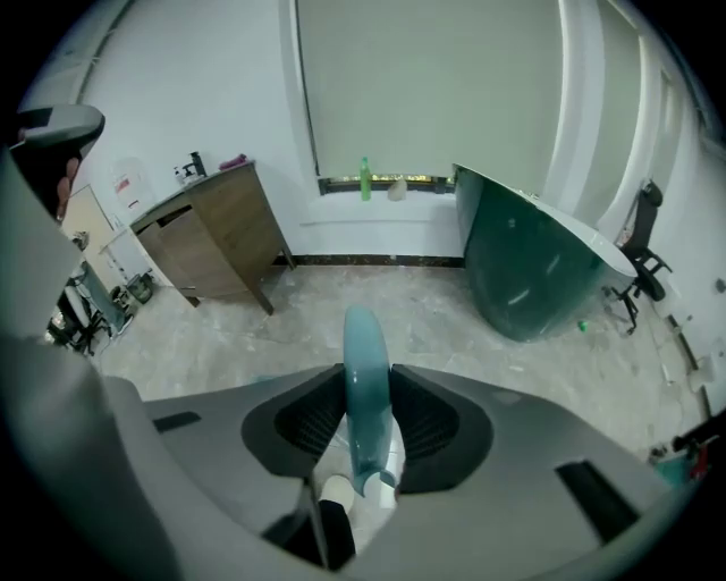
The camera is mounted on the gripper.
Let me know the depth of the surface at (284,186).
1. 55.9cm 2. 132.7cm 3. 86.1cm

3.

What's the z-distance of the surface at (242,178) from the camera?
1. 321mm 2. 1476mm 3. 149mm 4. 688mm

4.

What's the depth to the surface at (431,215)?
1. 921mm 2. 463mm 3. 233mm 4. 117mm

1.

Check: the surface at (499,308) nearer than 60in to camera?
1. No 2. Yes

2.

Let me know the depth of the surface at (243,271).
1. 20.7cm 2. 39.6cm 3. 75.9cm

3.

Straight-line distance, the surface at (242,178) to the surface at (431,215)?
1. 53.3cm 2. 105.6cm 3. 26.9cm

2.

